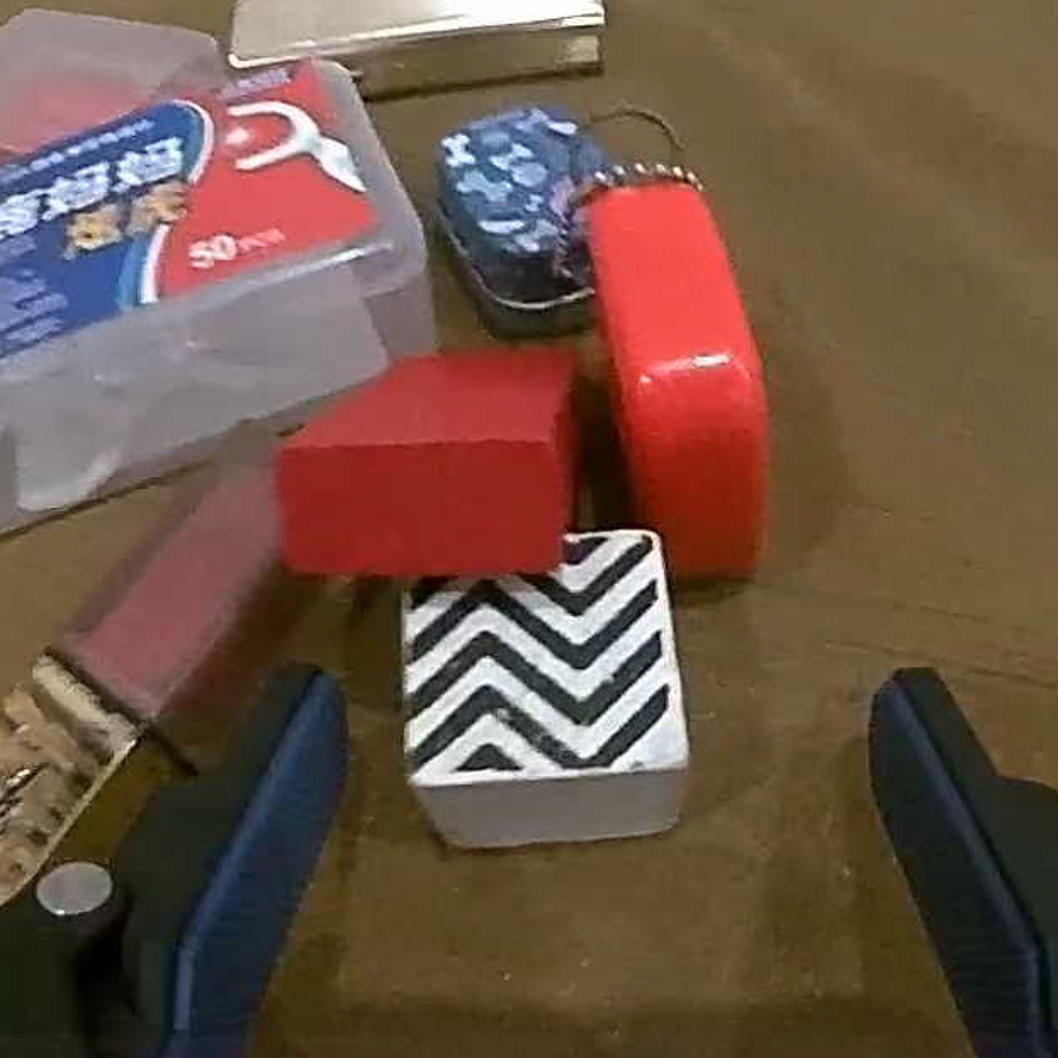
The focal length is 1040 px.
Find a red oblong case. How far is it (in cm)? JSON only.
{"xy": [676, 371], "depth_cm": 11.7}
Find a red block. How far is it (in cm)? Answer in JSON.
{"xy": [428, 489], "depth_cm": 10.9}
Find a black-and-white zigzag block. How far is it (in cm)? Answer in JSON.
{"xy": [539, 686], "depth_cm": 11.3}
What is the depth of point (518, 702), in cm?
11.2
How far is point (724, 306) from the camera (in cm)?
12.2
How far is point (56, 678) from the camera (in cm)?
11.5
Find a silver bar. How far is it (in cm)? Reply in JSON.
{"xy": [418, 21], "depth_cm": 21.1}
